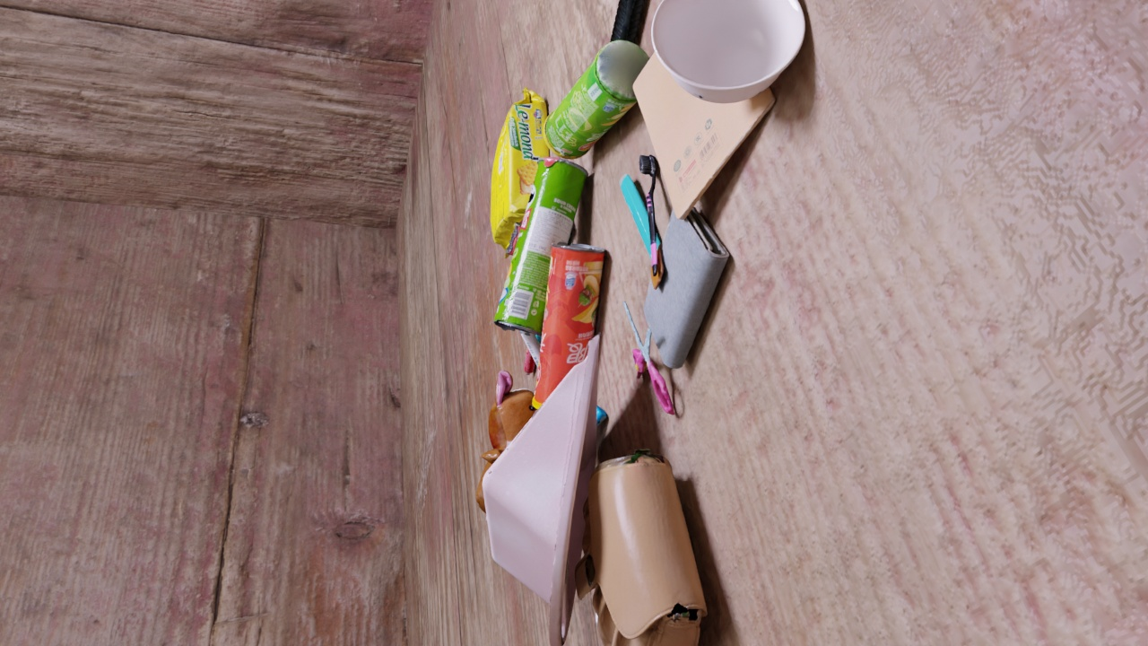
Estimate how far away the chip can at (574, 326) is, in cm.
105.8
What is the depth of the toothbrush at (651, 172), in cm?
85.1
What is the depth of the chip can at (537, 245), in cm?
110.3
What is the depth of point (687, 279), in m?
0.780
